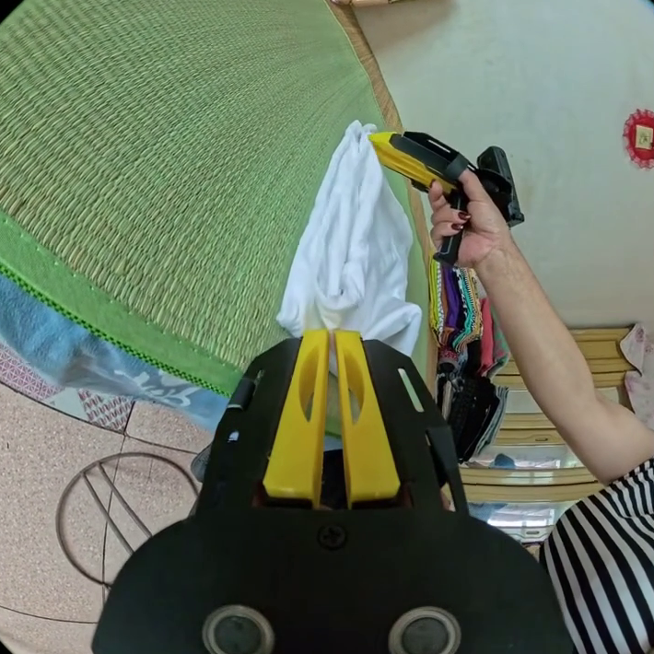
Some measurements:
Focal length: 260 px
Depth reading at pixel [453, 407]?
(a) 212.3 cm
(b) 123.8 cm
b
Could you check which is nearer to the camera, pixel [509, 370] or pixel [269, 414]?
(a) pixel [269, 414]
(b) pixel [509, 370]
a
From this vantage point, how far off is pixel [156, 245]?
(a) 28.9 cm
(b) 18.0 cm
(c) 11.2 cm
(d) 46.5 cm
c
Please tell me whether pixel [204, 278] or pixel [532, 511] is farther from the camera.
(a) pixel [532, 511]
(b) pixel [204, 278]
a
What distance is there between pixel [204, 278] and pixel [140, 216]?
(a) 5.0 cm
(b) 9.3 cm
(c) 17.1 cm
a
What is the distance between pixel [156, 245] and pixel [453, 407], measured point to point?
(a) 77.4 cm
(b) 41.7 cm
(c) 143.7 cm
c
Camera-to-pixel [140, 216] range?
(a) 18.8 cm
(b) 5.7 cm
(c) 34.1 cm
(d) 10.3 cm
d
